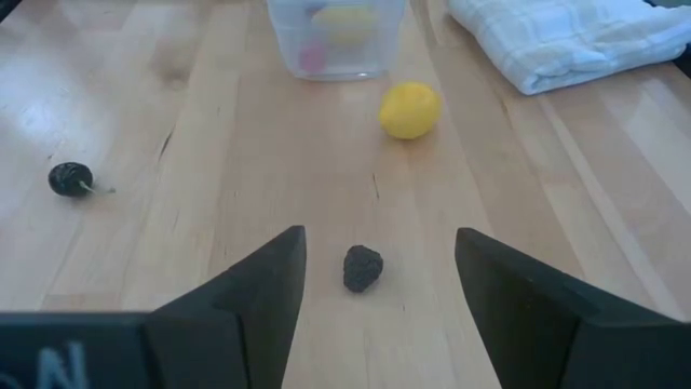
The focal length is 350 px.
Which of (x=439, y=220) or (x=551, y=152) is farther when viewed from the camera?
(x=551, y=152)

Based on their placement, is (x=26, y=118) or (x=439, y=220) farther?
(x=26, y=118)

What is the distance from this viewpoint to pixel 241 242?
0.758ft

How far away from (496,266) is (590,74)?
0.323m

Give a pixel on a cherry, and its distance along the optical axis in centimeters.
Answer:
[70, 178], 24.1 centimeters

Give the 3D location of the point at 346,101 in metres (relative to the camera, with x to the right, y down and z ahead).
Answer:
(-0.001, -0.083, 0.314)

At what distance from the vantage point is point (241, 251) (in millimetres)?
227

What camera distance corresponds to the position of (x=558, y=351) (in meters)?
0.061

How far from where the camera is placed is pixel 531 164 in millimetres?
269

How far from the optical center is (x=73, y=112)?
1.005 feet

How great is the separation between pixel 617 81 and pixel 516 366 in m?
0.363

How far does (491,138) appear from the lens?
28.5 centimetres

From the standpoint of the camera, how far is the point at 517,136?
0.287 m

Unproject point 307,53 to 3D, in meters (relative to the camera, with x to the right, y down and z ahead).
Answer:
(-0.037, -0.133, 0.331)

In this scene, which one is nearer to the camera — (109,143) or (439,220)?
(439,220)

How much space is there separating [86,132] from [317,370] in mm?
270

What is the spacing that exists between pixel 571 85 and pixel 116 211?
0.396 m

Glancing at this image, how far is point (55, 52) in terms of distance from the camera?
36.2cm
